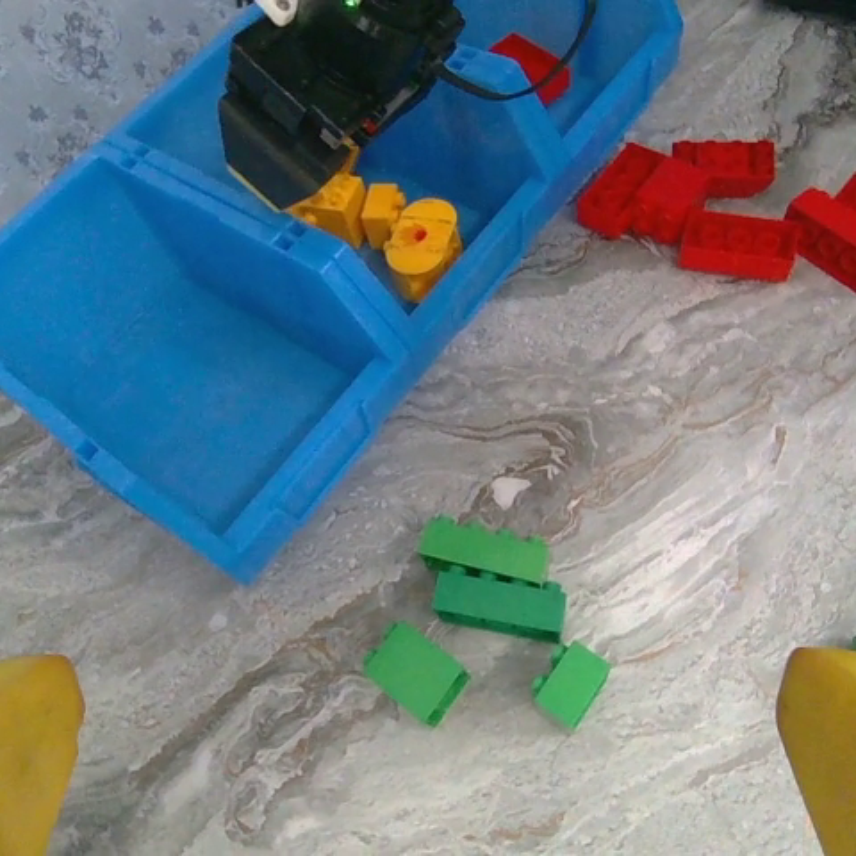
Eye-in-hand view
[request] The blue bin at pixel 214,352 never gets reached by a sideways scan starting at the image centre if the scan goes which way, right or left? Format: JSON
[reply] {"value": "right"}
[request] Suppose the image is mirrored so that its top and bottom trade places. Is the blue bin at pixel 214,352 then on the right or left side? Format: JSON
[reply] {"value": "left"}
